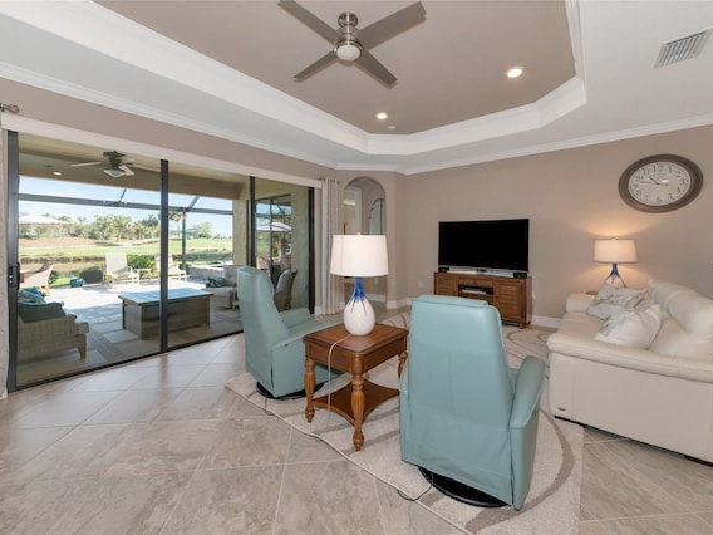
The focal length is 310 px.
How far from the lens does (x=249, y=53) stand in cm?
293

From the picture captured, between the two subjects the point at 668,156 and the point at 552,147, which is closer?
the point at 668,156

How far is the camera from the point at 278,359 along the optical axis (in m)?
2.48

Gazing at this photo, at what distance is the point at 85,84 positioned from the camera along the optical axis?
288 cm

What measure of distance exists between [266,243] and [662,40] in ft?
15.4

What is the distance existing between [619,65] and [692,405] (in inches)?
100

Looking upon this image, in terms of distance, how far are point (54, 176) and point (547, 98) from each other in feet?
17.4

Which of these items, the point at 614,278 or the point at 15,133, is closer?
the point at 15,133

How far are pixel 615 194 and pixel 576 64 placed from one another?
2162 millimetres

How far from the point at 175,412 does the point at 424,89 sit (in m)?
4.01

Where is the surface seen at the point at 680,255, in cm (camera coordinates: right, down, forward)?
(389, -14, 377)

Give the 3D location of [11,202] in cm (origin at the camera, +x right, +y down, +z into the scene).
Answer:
(-296, -56, 270)

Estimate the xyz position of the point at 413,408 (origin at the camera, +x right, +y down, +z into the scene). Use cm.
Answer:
(30, 75, 167)

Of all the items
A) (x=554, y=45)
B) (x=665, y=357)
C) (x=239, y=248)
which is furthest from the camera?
(x=239, y=248)

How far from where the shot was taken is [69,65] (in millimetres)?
2590

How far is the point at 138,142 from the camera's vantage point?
336cm

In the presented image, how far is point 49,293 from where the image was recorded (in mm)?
2980

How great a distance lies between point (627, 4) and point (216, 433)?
381cm

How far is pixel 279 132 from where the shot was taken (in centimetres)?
410

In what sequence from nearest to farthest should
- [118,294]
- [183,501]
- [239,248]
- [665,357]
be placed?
[183,501], [665,357], [118,294], [239,248]

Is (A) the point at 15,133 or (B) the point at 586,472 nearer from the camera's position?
(B) the point at 586,472

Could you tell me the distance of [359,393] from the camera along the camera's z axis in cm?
197

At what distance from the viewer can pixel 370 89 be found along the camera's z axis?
11.7 feet
